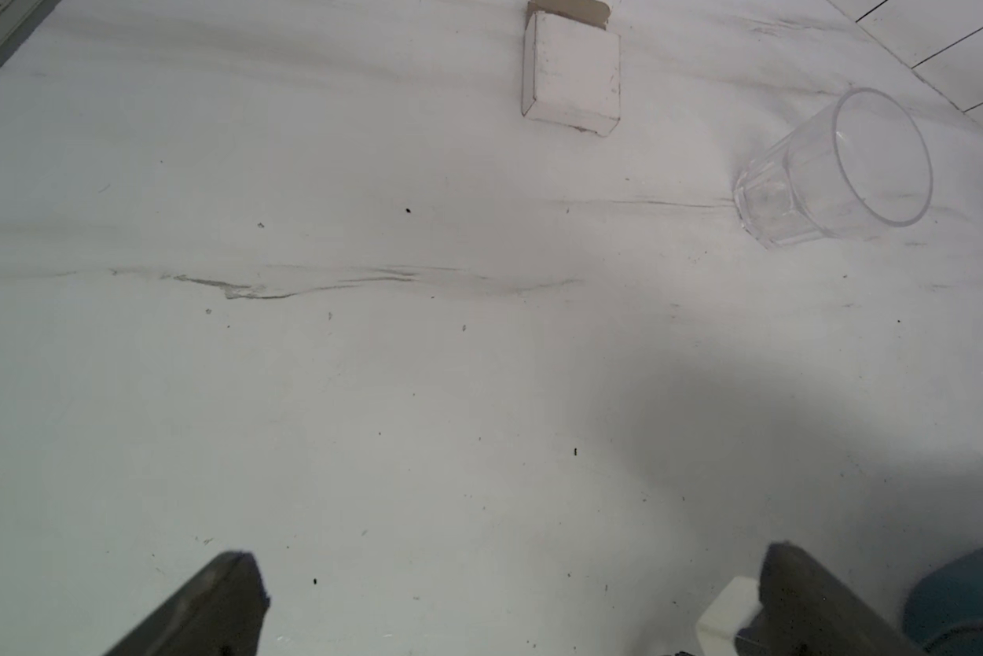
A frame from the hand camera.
Alignment to the small white block at (571,53), two components please: lateral and vertical.
Right: 2.1 in, up: 2.0 in.
would 8.2 in of forward travel leave the gripper short of the small white block at (571,53)
Answer yes or no.
Yes.
